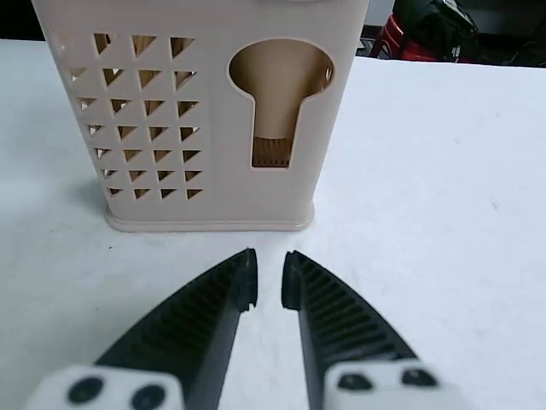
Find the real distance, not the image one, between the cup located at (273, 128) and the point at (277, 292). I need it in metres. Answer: approximately 0.10 metres
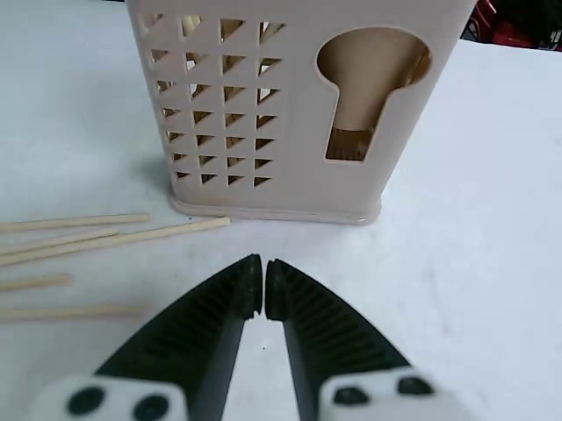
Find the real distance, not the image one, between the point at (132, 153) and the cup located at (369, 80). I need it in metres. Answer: approximately 0.18 metres
